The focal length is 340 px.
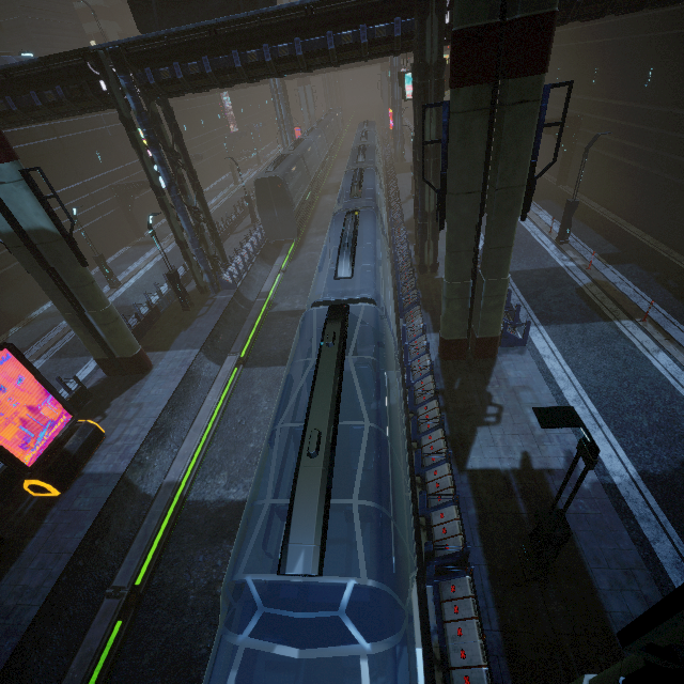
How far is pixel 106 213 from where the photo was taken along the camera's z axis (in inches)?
1195

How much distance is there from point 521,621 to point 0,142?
1914 centimetres

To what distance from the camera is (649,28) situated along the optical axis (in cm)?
1872

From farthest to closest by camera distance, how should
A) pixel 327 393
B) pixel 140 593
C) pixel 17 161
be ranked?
pixel 17 161, pixel 140 593, pixel 327 393

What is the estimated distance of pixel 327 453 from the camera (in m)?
5.49

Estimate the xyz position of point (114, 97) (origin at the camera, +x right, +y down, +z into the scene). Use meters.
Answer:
(-10.36, -11.13, 15.59)

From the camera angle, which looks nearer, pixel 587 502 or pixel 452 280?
pixel 587 502

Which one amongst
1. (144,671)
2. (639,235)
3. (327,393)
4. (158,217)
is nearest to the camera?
(327,393)

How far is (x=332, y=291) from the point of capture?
41.3ft

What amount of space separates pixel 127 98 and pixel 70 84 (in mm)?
3053

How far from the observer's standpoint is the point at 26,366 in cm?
1102

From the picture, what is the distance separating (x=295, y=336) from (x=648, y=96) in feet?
79.1

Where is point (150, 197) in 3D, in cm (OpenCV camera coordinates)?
(-2021, -1526, 3603)

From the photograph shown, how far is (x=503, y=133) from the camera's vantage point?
895 cm

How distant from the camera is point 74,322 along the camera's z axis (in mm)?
14445

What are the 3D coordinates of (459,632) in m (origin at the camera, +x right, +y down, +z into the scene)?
(2.41, 5.97, 7.04)

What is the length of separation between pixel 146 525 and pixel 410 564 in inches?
334

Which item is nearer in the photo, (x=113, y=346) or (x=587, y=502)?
(x=587, y=502)

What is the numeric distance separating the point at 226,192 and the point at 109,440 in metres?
38.5

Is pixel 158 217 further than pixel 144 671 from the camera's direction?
Yes

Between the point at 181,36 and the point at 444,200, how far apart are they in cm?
1316

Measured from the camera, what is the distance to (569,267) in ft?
60.0

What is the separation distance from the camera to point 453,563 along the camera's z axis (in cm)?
818
